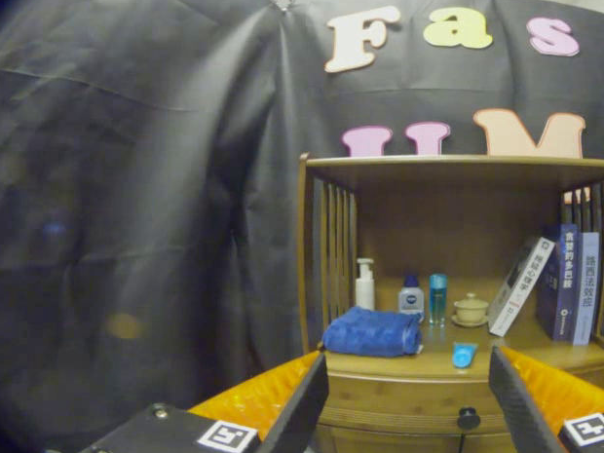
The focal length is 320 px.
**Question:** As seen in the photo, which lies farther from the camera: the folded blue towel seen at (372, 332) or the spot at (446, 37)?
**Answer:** the spot at (446, 37)

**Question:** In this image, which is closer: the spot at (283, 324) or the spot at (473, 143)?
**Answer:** the spot at (473, 143)

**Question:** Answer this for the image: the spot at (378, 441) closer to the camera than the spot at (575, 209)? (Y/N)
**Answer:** Y

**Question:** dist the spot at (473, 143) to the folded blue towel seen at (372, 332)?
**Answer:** around 654 mm

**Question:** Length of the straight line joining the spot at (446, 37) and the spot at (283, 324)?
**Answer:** around 1187 mm

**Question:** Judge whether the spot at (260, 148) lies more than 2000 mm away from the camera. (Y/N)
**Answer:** N

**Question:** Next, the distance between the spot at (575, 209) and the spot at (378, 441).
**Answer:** around 696 mm

